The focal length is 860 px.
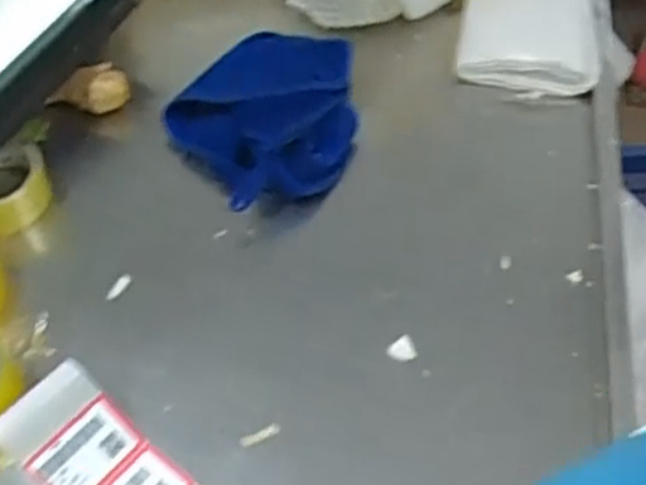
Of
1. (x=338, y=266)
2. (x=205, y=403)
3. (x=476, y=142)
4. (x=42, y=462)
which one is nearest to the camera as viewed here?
(x=42, y=462)

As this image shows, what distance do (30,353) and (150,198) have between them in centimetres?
17.6

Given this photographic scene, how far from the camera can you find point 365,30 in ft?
2.85

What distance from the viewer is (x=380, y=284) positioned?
0.71 metres

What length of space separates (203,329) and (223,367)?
0.130 feet

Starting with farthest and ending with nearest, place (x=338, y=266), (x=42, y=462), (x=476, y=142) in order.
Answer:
1. (x=476, y=142)
2. (x=338, y=266)
3. (x=42, y=462)

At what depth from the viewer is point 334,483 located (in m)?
0.63

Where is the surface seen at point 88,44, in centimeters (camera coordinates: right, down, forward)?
(-22.7, -19.2, 82.8)

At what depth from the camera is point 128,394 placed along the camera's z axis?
65.2 cm

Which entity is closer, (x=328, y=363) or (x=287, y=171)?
(x=328, y=363)

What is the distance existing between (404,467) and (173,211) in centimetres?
30.3

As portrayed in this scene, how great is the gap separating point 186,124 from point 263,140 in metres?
0.10

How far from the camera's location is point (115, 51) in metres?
0.85

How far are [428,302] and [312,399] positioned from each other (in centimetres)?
12.7

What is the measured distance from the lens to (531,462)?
0.64 m

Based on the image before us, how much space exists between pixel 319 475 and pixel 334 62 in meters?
0.39

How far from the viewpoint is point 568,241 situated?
0.74 metres

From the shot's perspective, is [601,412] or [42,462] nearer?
[42,462]

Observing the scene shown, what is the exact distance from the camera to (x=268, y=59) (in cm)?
82.4

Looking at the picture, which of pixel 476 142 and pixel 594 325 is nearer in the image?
pixel 594 325

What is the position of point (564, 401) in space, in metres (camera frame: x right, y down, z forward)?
(0.183, 0.120, 0.659)

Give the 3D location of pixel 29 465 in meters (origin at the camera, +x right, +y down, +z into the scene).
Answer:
(-0.200, 0.152, 0.587)

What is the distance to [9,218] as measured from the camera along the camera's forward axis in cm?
72.4
